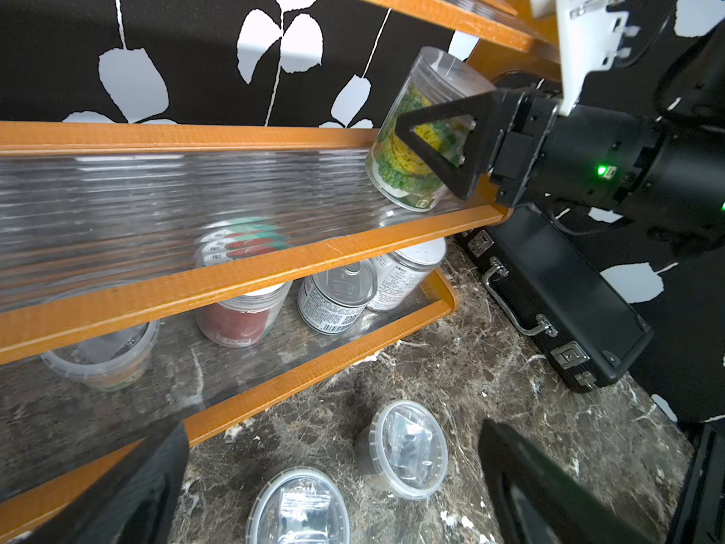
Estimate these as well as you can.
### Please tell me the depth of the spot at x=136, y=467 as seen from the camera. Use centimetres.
Close to 6.9 cm.

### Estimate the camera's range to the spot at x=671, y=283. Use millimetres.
Close to 564 mm.

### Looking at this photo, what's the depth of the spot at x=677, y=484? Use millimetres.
Maybe 468 mm.

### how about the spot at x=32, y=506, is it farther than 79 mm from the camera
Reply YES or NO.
YES

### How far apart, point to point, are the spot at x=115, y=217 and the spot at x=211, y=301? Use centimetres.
7.7 cm

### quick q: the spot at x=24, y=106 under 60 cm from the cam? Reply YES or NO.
YES

